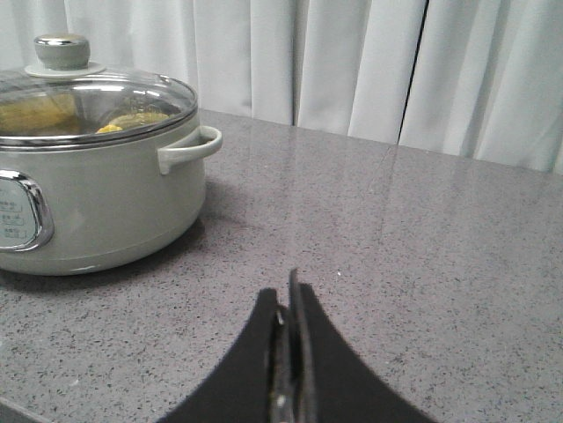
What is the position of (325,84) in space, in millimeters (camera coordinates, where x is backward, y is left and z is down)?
(-779, -84, -210)

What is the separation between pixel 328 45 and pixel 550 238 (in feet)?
1.48

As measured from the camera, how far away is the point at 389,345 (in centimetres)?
35.7

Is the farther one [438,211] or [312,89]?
[312,89]

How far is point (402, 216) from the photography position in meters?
0.55

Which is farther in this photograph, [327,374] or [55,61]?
[55,61]

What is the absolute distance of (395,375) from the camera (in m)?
0.33

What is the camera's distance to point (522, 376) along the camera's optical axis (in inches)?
13.27

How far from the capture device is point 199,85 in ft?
2.85

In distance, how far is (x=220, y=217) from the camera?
51.9cm

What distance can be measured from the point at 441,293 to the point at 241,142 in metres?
0.43

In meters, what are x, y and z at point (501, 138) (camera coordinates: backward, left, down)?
(-0.705, -0.360, -0.101)

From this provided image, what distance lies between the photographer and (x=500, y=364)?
0.35 metres

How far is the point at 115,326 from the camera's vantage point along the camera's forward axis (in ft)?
1.17

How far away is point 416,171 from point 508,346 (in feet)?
1.16

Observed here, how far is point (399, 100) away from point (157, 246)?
0.50m

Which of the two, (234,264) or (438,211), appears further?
(438,211)

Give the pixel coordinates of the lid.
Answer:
(87, 97)
